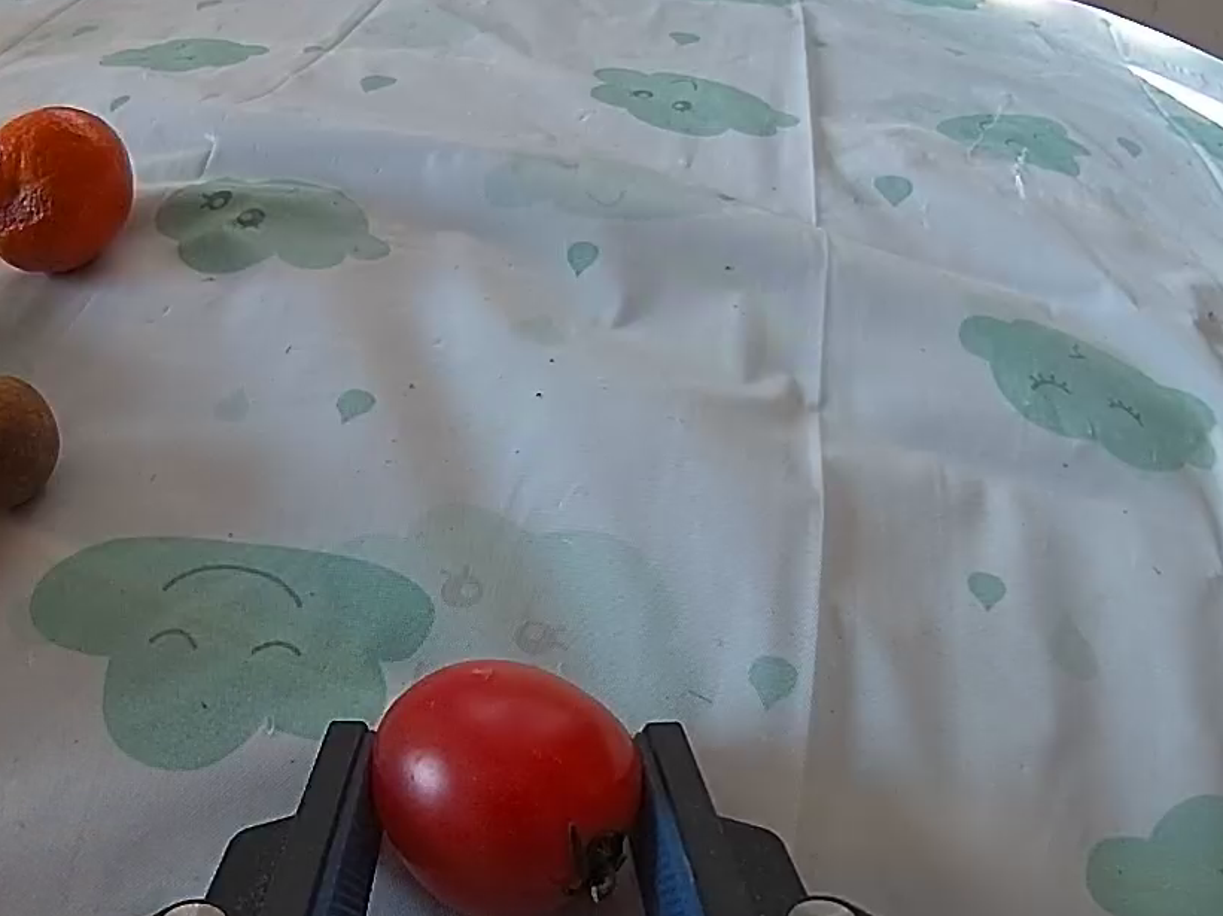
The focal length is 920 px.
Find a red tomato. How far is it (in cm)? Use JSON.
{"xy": [504, 785], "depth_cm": 10.0}
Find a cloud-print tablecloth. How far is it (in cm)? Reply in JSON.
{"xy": [955, 340], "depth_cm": 18.9}
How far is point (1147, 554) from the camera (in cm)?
15.1
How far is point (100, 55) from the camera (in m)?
0.311
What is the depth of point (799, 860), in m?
0.118
